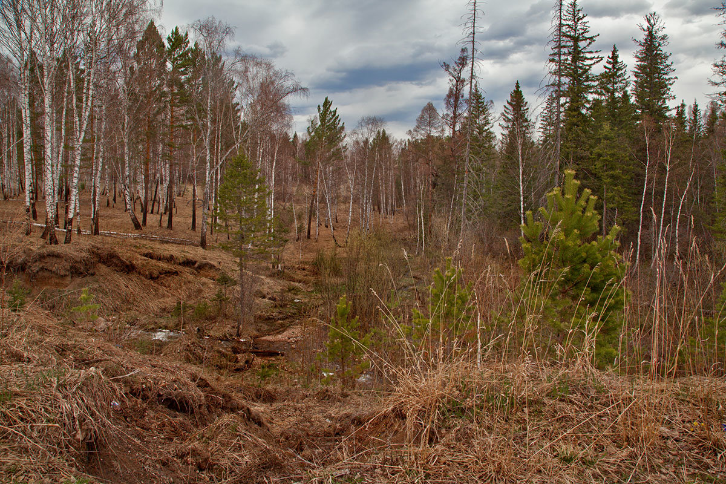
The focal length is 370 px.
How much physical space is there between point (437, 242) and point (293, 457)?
52.7 feet

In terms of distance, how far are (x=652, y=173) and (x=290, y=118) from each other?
1829cm

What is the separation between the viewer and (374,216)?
132 feet

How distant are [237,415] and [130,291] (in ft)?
33.0

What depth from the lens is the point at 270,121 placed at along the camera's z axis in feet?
59.9

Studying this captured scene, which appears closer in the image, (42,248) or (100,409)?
(100,409)

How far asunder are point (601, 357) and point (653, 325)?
2.59 m

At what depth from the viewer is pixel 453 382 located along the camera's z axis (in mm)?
2877

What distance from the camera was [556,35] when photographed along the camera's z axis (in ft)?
47.8

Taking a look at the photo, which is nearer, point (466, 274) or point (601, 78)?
point (466, 274)

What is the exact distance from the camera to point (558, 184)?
56.4 ft

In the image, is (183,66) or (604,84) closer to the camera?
(183,66)

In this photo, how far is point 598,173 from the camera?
1966cm

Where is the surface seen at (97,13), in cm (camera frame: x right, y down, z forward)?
(-825, -709, 1148)

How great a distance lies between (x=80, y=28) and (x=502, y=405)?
48.4ft

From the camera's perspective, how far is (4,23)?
33.4 ft

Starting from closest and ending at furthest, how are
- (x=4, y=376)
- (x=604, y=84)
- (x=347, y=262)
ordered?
(x=4, y=376)
(x=347, y=262)
(x=604, y=84)

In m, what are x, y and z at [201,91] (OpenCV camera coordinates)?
(-7.45, -6.94, 17.08)

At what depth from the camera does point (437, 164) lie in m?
27.0

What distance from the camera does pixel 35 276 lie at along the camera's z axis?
984 cm

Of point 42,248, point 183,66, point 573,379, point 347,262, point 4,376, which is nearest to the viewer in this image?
point 4,376

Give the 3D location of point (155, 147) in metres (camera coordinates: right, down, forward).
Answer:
(-14.55, -6.65, 25.95)

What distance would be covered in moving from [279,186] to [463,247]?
99.6 feet
